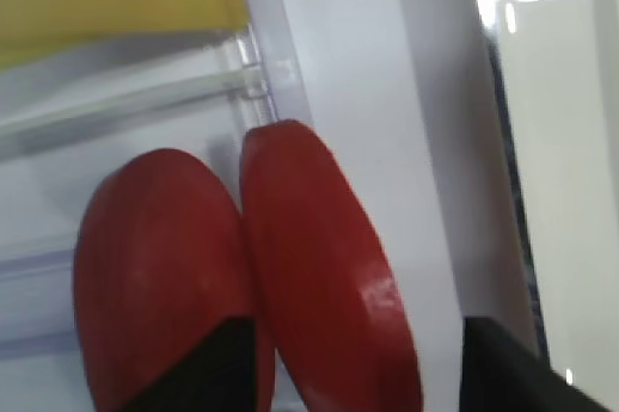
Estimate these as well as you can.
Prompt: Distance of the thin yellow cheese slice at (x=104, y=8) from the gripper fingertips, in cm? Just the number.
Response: 9.2

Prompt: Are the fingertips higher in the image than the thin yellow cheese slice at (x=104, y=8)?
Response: no

